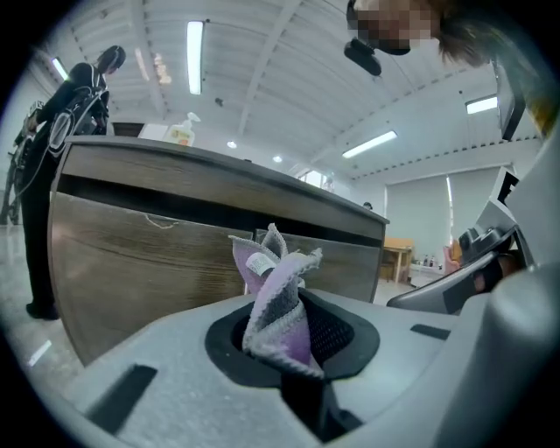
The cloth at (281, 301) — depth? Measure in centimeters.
~7.4 centimeters

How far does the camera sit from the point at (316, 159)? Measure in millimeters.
~3307 millimeters

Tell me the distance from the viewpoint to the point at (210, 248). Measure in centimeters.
~16.2 centimeters

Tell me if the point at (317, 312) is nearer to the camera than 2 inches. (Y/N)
N

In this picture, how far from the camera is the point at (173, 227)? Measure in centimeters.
~14.0 centimeters

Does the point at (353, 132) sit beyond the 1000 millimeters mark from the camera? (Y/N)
Y

